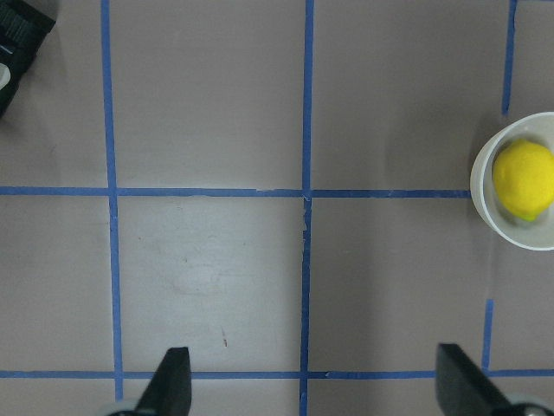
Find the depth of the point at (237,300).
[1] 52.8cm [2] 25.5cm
[1]
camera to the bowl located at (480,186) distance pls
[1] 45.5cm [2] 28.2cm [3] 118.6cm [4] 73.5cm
[1]
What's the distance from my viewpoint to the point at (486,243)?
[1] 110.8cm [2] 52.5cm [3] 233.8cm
[2]
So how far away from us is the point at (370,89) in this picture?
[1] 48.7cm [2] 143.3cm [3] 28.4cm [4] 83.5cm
[1]
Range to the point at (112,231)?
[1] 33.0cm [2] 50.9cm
[2]
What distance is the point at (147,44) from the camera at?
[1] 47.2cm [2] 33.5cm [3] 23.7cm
[1]
